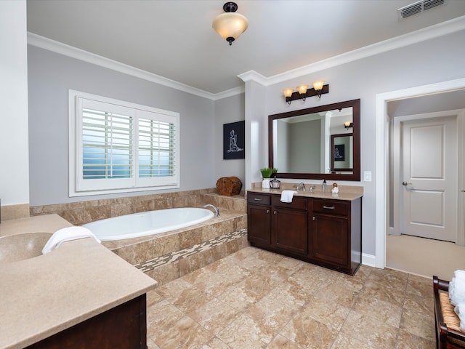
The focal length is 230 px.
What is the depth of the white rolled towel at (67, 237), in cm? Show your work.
Edge pixels: (41, 252), (100, 240)
Actual span ≈ 31.3 cm
Apparent span = √((100 - 41)² + (252 - 240)²) = 60 px
Distance = focal length × actual span / apparent span = 230 × 31.3 / 60 = 120.0 cm
